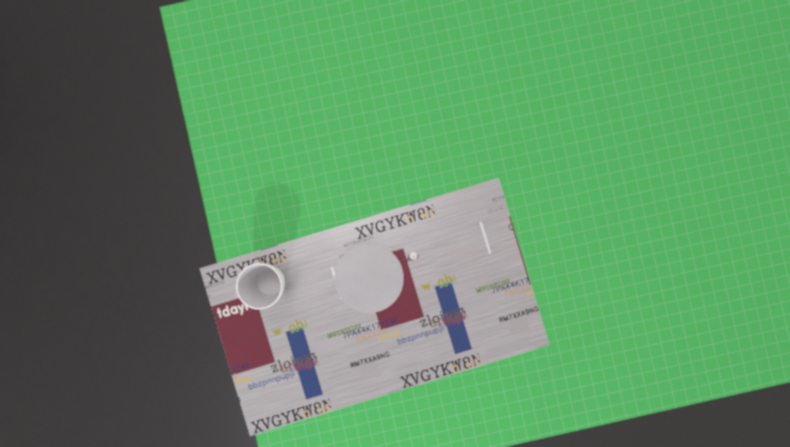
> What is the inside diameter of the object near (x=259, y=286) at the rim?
6 cm.
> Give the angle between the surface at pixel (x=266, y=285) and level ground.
0°.
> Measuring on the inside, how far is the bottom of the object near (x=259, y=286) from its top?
9 cm.
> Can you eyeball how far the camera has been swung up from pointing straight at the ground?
1°.
